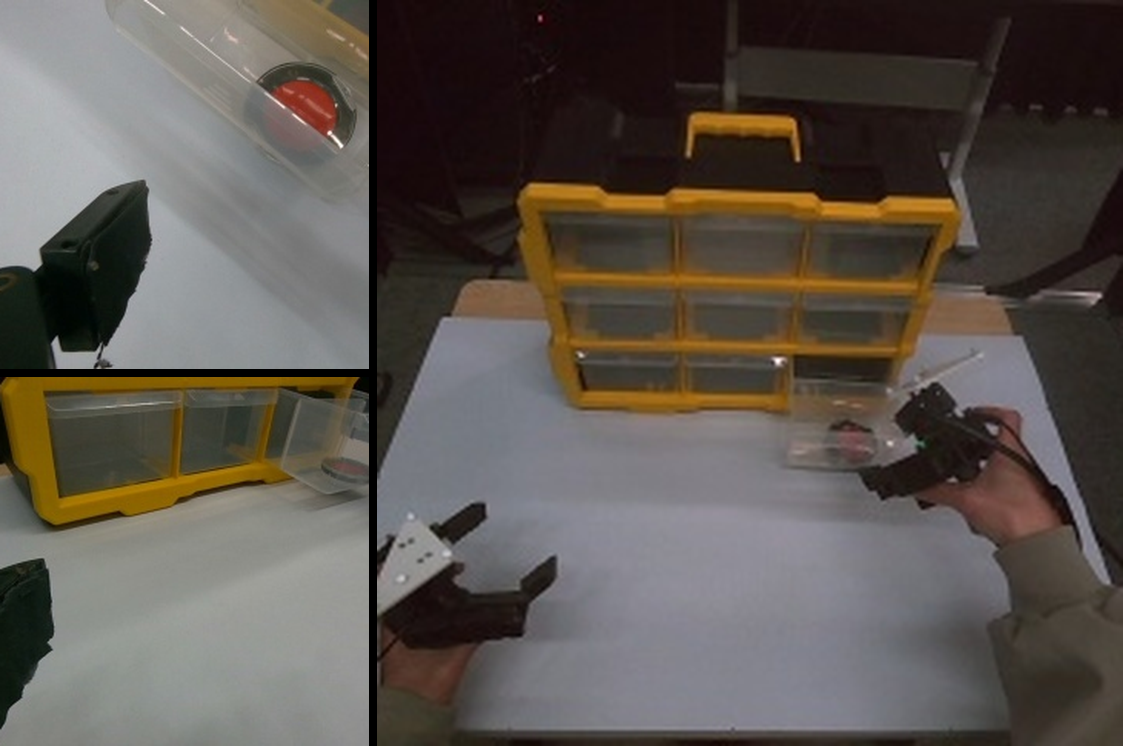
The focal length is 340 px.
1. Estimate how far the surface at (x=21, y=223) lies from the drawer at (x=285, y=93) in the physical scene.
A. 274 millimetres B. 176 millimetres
B
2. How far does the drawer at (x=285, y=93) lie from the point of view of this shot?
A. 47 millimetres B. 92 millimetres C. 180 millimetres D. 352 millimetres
C
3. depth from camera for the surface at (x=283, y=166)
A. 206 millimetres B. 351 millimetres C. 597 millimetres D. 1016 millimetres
A
